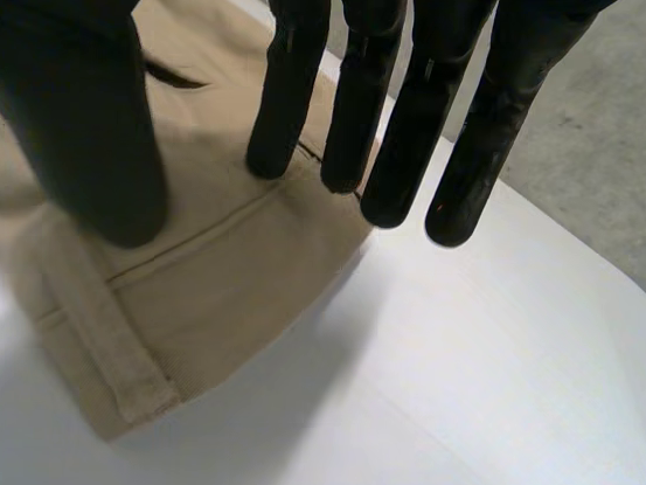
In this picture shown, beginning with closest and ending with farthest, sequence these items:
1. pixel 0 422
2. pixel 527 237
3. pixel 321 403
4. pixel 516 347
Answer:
1. pixel 0 422
2. pixel 321 403
3. pixel 516 347
4. pixel 527 237

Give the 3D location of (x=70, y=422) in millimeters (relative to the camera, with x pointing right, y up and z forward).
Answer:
(-69, -49, 121)

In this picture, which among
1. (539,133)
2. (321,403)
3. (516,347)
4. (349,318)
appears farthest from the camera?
(539,133)

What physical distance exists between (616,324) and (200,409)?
425 millimetres

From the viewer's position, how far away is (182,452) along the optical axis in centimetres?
13.1

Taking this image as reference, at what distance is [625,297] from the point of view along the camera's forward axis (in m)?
0.54

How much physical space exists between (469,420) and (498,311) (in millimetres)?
114

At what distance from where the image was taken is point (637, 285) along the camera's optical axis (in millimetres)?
654

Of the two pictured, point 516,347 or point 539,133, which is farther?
point 539,133

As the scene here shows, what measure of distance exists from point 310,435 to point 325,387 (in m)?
0.02

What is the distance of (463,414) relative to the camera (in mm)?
210

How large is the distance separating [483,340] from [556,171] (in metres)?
0.46

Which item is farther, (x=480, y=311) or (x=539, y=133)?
(x=539, y=133)

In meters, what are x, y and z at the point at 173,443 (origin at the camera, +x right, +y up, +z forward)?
(-0.044, -0.059, 0.132)

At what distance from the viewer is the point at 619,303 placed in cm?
50.7

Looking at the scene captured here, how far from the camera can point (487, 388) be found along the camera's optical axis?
0.768ft

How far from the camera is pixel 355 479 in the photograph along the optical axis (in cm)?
15.6

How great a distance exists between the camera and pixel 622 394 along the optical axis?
1.042ft

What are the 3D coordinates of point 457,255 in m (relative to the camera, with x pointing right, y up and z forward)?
(0.098, -0.010, 0.342)

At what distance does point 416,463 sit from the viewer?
6.93 inches

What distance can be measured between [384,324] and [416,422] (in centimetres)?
5.1

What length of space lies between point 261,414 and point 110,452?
4.9 centimetres
